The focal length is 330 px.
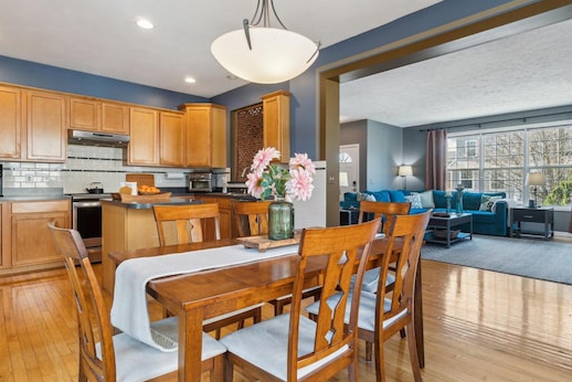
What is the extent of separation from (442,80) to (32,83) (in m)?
5.68

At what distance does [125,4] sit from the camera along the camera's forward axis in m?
2.91

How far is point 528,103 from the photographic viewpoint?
625cm

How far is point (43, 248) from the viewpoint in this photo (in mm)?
4118

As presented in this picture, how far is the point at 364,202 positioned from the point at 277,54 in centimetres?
132

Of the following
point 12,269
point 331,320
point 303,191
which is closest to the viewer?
point 331,320

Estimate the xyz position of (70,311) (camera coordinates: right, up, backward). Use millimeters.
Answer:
(-1779, -995, -2824)

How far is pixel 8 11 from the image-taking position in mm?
3071

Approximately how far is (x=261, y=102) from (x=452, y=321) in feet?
12.0

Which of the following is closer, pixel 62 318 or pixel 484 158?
pixel 62 318

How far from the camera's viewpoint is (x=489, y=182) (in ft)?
25.2

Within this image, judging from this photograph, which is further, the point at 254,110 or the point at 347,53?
the point at 254,110

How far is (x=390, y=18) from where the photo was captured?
10.0 ft

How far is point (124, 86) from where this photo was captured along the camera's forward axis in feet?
16.7

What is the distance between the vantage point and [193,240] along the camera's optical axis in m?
2.05

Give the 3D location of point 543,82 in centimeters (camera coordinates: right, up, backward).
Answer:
(398, 168, -499)

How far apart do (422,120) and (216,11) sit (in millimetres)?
6419

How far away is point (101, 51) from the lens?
13.0 ft

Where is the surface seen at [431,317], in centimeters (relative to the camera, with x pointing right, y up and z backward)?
(118, -102, -269)

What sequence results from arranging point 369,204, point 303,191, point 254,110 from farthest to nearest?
point 254,110 → point 369,204 → point 303,191

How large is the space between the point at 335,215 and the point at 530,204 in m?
4.99

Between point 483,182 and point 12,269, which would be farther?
point 483,182

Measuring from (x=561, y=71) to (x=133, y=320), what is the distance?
19.3 feet
